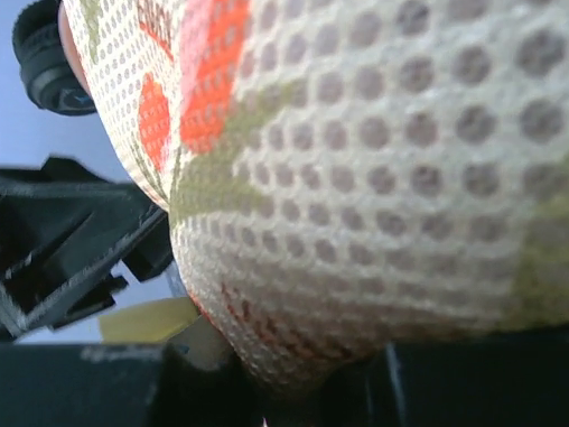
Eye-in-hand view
- Using depth, how far is point (x=507, y=260) from point (x=138, y=325), in cm? No need to be exact. Write numbers in words.
- Forty-seven centimetres.
- Kindly provide the distance between point (x=365, y=337) and point (x=327, y=47). Report lengths in cm. No need to be exact. Write numbers in words.
- Four centimetres.
- point (x=1, y=265) vs point (x=138, y=325), which is further away
- Point (x=138, y=325).
- Compute the depth of point (x=365, y=337) in camera coordinates. Report lengths in cm. No need to be exact. Write numbers in words.
- Six centimetres.
- how far apart point (x=280, y=412) and point (x=1, y=265)
Report lengths in cm. No need to be exact. Write numbers in words.
- Seventeen centimetres.
